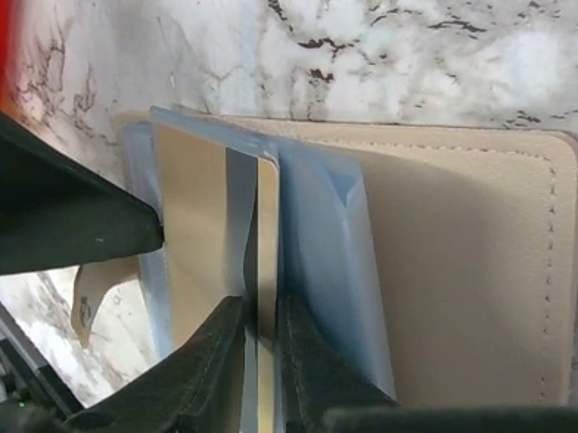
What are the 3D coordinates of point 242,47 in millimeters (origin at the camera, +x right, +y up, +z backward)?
(-11, 41, -143)

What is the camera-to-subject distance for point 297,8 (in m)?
0.125

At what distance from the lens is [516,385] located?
10.5 centimetres

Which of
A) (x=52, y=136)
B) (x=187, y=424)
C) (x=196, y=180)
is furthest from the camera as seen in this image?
(x=52, y=136)

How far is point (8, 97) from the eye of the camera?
30.4 centimetres

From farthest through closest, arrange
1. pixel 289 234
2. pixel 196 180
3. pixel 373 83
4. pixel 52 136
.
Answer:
pixel 52 136 > pixel 196 180 > pixel 289 234 > pixel 373 83

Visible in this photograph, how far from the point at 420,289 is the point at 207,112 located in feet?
0.264

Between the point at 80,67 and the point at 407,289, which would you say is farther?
the point at 80,67

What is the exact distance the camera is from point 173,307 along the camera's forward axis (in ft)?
0.627

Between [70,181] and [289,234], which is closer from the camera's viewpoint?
[289,234]

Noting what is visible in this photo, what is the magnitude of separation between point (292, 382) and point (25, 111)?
25.1 centimetres

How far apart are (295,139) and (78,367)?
26.7 centimetres

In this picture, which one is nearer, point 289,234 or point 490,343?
point 490,343

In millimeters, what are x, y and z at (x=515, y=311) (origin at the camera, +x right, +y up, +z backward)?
(40, -17, -102)

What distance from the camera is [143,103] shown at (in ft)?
0.622

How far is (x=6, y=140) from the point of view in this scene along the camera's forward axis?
17.1 centimetres

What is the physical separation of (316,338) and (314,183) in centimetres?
3.3

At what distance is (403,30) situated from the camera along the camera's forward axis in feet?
0.348

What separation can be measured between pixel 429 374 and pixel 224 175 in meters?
0.069

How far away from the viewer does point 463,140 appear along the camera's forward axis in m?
0.102

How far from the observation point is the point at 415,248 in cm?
11.4

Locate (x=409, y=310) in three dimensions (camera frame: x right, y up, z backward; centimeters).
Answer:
(2.5, -1.9, -11.9)
